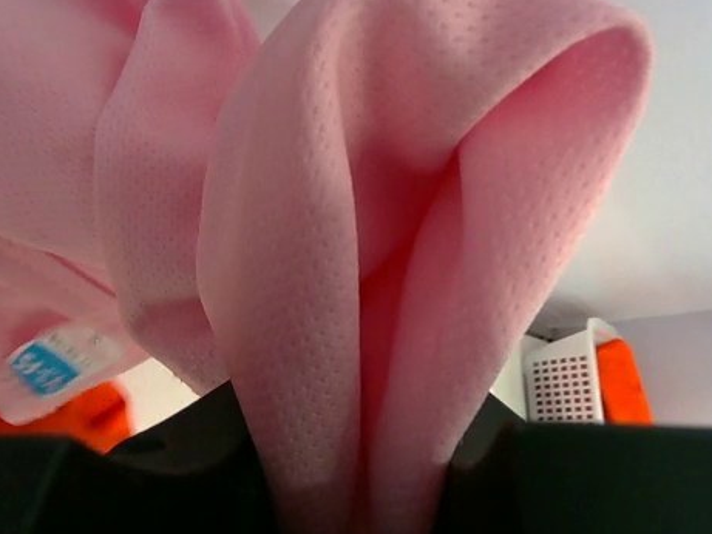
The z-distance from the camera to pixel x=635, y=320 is 986 mm.
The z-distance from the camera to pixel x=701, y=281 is 724 mm.
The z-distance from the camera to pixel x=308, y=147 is 69 mm.
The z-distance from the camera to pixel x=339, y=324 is 73 mm.
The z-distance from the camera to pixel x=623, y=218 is 494 mm.
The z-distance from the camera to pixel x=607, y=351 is 879 mm.
